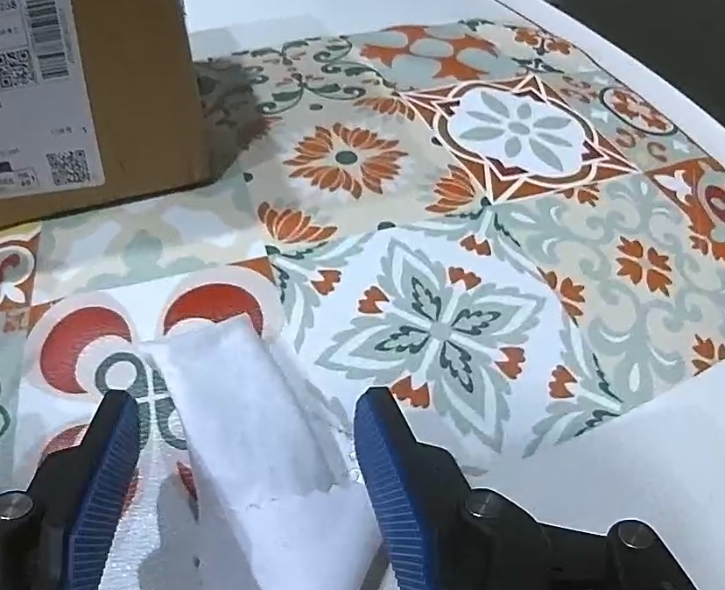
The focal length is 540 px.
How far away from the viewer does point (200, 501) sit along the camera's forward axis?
11.5cm

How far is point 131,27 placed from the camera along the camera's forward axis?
0.153 metres

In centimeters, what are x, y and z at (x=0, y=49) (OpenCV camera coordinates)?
(-11.9, -8.4, 13.9)

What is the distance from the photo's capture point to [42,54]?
147 mm

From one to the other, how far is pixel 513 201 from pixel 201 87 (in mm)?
183

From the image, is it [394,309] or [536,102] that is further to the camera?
[536,102]

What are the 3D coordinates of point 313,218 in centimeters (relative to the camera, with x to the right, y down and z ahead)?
(-1.8, -2.9, 20.2)

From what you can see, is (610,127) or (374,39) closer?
(610,127)

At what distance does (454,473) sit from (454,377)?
67 mm

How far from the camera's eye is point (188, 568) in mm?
117

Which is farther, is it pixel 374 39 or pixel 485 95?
pixel 374 39

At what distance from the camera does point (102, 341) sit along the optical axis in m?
0.162

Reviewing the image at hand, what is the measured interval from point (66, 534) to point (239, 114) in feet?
0.754

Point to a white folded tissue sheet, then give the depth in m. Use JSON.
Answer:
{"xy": [278, 497], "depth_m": 0.112}

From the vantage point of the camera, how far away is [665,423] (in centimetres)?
14.8

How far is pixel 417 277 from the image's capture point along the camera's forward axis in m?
0.185

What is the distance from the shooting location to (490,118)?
0.841 ft

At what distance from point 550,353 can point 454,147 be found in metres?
0.112
